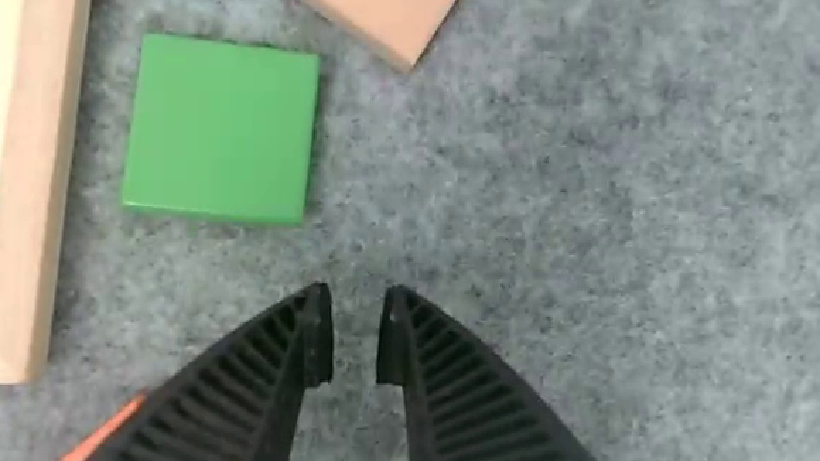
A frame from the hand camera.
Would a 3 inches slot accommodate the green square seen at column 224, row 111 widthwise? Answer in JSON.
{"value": true}
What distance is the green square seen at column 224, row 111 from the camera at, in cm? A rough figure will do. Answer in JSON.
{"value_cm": 12}
